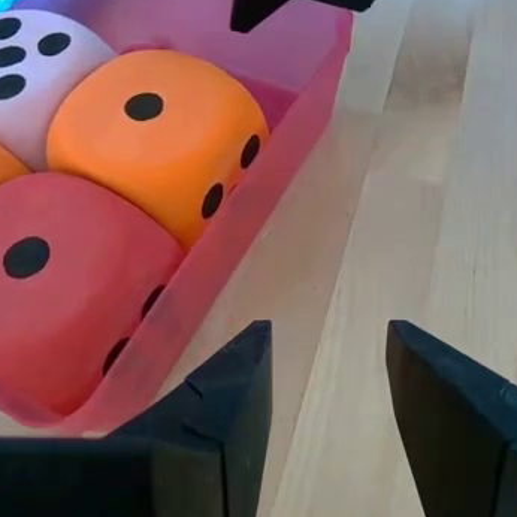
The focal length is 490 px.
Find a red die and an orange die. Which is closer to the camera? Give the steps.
Red die: at (51, 265), depth ≈ 16.9 cm
Orange die: at (157, 130), depth ≈ 19.8 cm
Compare the depths: 16.9 < 19.8
Closer: red die
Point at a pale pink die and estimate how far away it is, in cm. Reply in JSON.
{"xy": [3, 72], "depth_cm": 21.9}
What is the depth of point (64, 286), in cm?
16.6
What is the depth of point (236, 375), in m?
0.077
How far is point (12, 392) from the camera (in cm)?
15.2
